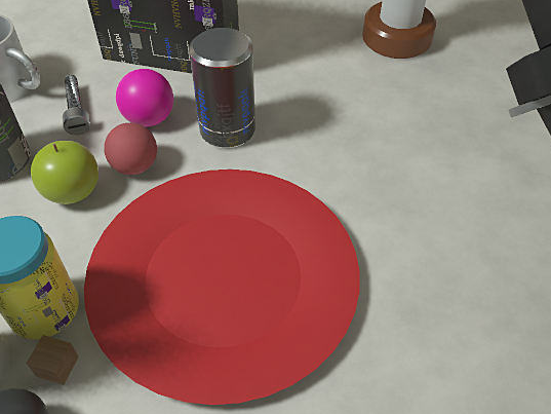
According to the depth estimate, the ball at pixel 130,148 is 0.613 m from the camera.
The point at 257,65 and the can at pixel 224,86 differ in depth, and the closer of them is the can at pixel 224,86.
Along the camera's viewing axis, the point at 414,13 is 0.756 m out.
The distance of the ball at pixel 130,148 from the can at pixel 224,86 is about 0.117 m.
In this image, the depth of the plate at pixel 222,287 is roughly 0.559 m.
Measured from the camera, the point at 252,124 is 0.677 m away.
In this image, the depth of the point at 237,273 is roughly 0.569 m.
